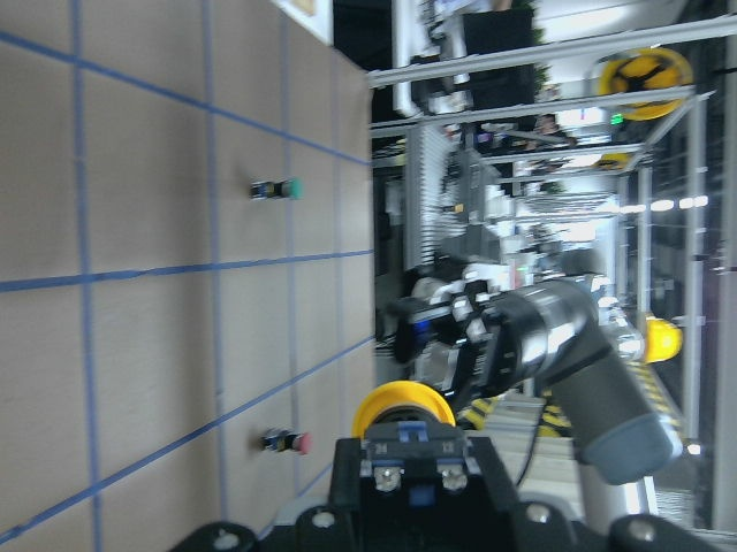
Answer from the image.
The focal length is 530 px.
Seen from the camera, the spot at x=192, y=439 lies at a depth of 30.6 inches.
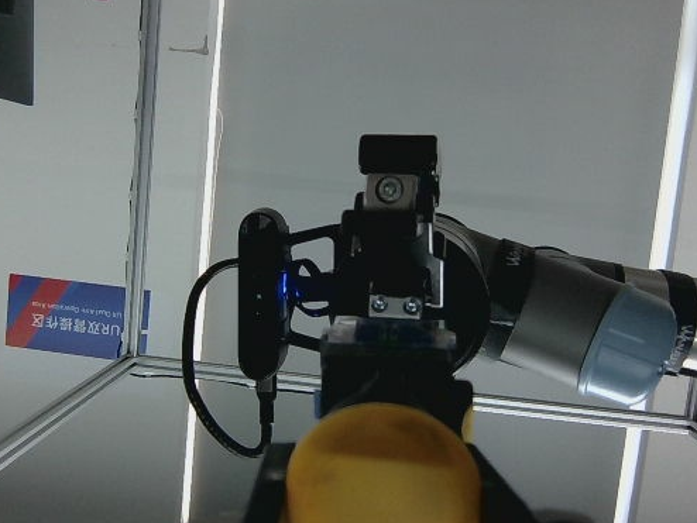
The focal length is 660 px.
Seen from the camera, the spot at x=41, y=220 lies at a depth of 100.5 inches.
